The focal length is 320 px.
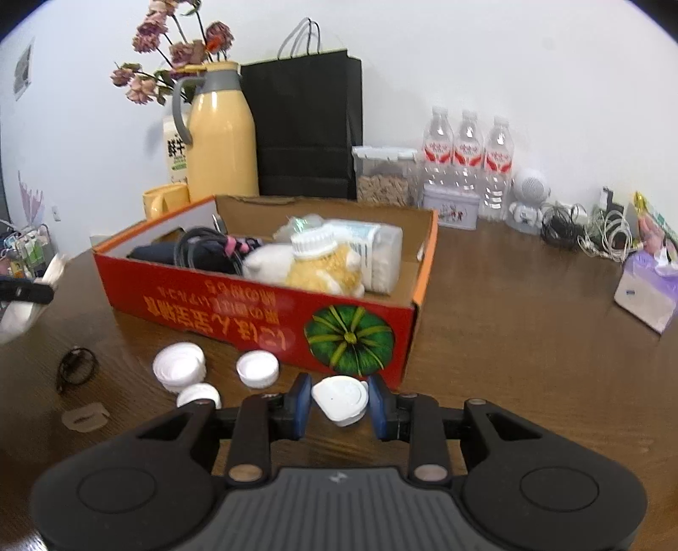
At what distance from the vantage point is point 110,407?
0.182 meters

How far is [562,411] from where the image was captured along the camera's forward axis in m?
0.183

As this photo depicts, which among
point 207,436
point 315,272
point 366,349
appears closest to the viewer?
point 207,436

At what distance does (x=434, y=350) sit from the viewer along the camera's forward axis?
0.248m

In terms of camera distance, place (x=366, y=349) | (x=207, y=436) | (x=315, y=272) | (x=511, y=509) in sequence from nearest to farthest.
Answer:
(x=511, y=509)
(x=207, y=436)
(x=366, y=349)
(x=315, y=272)

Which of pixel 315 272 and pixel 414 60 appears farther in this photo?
pixel 414 60

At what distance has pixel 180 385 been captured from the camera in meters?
0.197

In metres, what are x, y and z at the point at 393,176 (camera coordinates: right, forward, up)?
(0.093, 0.519, 0.229)

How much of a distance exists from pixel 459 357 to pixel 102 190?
4.371ft

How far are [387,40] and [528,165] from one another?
401mm

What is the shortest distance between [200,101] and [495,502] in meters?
0.616

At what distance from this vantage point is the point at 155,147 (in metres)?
0.766

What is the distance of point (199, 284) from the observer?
214 mm

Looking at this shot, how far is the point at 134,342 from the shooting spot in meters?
0.247

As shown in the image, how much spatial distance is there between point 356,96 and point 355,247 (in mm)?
415

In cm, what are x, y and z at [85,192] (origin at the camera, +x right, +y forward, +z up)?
(-109.3, 95.3, 48.6)

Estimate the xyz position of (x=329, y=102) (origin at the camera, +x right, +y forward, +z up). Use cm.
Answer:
(-2.0, 49.6, 37.5)

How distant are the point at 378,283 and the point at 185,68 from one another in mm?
494

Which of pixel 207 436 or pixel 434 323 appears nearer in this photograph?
pixel 207 436

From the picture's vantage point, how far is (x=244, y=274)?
0.966 ft

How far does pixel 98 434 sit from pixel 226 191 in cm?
46.3

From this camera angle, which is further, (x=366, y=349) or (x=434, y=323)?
(x=434, y=323)

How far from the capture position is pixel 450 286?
1.115 ft
